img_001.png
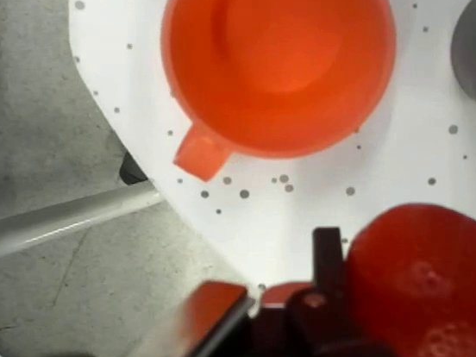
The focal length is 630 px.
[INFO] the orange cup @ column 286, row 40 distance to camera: 0.19 m.
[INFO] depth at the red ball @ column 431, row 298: 0.13 m.
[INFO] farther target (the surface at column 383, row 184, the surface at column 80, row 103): The surface at column 80, row 103.
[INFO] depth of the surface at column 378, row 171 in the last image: 0.21 m.
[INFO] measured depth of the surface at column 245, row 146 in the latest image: 0.17 m.
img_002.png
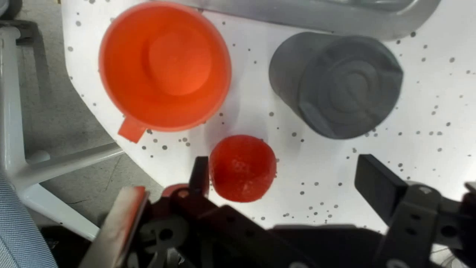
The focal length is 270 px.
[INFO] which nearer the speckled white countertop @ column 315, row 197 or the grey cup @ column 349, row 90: The grey cup.
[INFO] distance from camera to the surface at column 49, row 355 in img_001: 0.92 m.
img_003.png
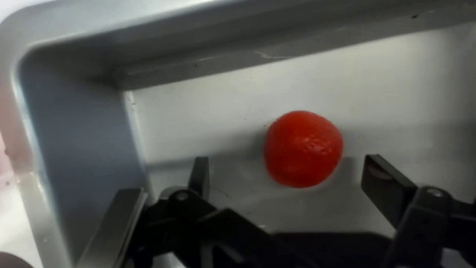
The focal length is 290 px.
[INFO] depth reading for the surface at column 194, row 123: 0.18 m.
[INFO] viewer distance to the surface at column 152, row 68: 0.18 m.
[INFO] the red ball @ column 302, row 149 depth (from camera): 0.16 m.
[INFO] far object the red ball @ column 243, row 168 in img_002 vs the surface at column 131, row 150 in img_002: The surface at column 131, row 150 in img_002.
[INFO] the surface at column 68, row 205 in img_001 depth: 0.69 m.
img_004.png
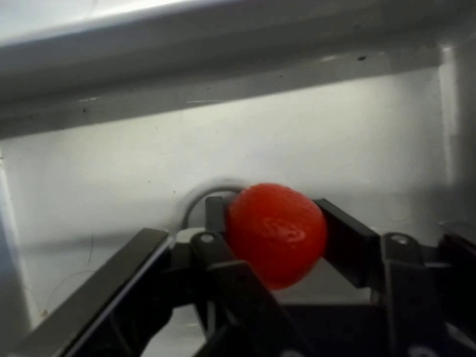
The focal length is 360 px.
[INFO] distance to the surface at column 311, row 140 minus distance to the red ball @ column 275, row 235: 0.03 m.
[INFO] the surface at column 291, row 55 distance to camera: 0.16 m.
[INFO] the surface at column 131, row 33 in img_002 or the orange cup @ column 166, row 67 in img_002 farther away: The orange cup @ column 166, row 67 in img_002.
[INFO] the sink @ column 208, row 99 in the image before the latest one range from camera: 0.18 m.
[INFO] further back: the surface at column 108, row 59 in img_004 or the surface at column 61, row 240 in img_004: The surface at column 61, row 240 in img_004.
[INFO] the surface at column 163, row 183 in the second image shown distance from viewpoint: 0.20 m.
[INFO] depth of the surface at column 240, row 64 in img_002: 0.16 m.
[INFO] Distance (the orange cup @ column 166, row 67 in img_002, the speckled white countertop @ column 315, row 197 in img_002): 0.14 m.
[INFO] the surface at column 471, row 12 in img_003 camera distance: 0.15 m.
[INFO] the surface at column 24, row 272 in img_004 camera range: 0.17 m.
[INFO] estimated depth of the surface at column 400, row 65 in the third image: 0.16 m.
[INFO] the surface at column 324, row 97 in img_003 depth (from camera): 0.17 m.
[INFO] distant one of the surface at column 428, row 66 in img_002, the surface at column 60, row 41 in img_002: The surface at column 60, row 41 in img_002.
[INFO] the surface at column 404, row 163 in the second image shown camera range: 0.20 m.
